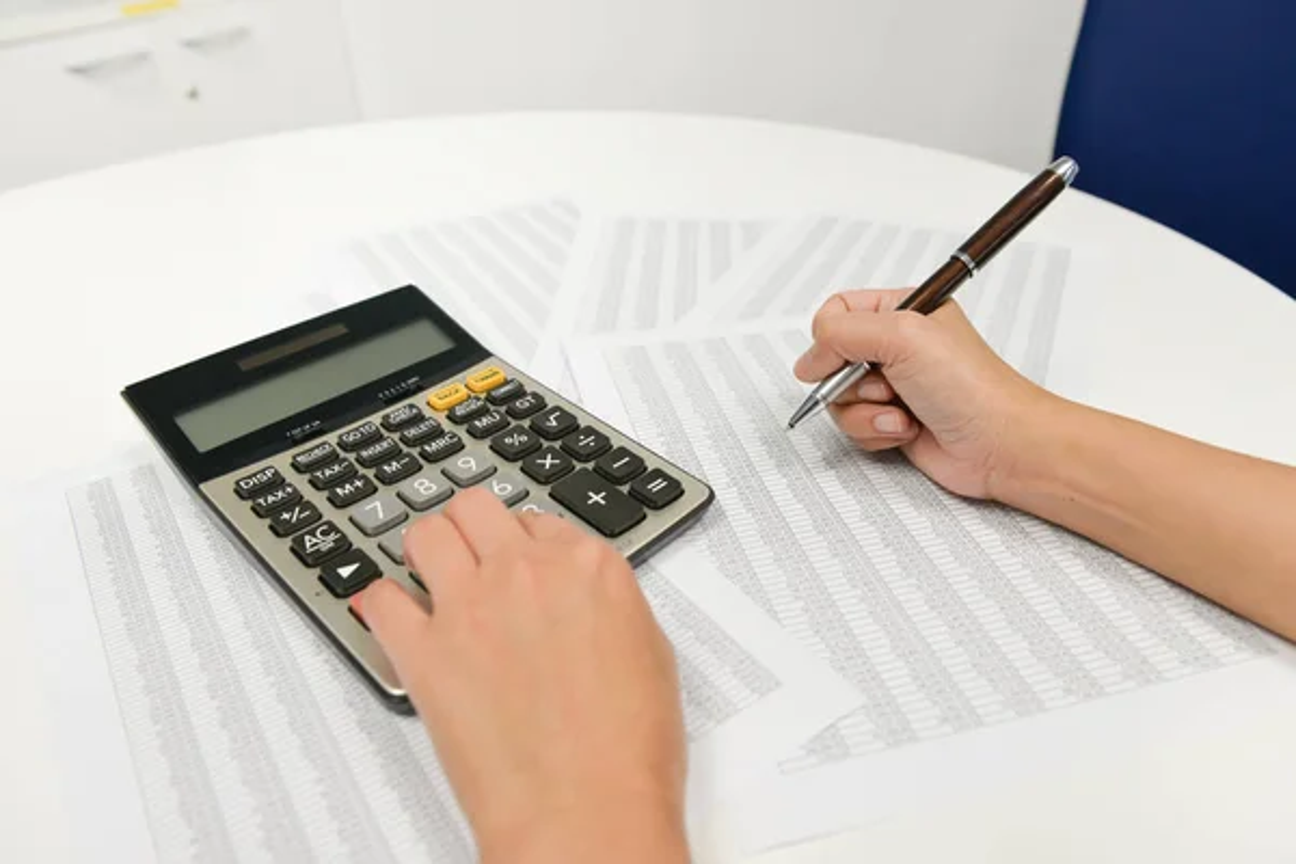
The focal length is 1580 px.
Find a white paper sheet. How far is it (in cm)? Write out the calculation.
Pixel: (888, 575)
Edge pixels: (571, 355), (1096, 698)
Size in the image = √((1096 - 571)² + (698 - 355)²) = 627 px
Real size ≈ 18.1 cm
Distance = focal length × real size / size in the image = 1580 × 18.1 / 627 = 45.6 cm
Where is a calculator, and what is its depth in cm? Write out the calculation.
Pixel: (392, 454)
Edge pixels: (150, 433), (711, 493)
Size in the image = √((711 - 150)² + (493 - 433)²) = 564 px
Real size ≈ 17.4 cm
Distance = focal length × real size / size in the image = 1580 × 17.4 / 564 = 48.7 cm
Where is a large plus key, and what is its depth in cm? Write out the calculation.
Pixel: (599, 502)
Edge pixels: (558, 482), (638, 523)
Size in the image = √((638 - 558)² + (523 - 482)²) = 90 px
Real size ≈ 2.6 cm
Distance = focal length × real size / size in the image = 1580 × 2.6 / 90 = 45.6 cm
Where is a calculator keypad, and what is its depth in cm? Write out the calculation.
Pixel: (428, 480)
Edge pixels: (221, 506), (683, 476)
Size in the image = √((683 - 221)² + (506 - 476)²) = 463 px
Real size ≈ 13.9 cm
Distance = focal length × real size / size in the image = 1580 × 13.9 / 463 = 47.4 cm
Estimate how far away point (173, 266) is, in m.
0.627
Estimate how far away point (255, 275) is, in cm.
62.0
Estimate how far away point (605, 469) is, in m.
0.475
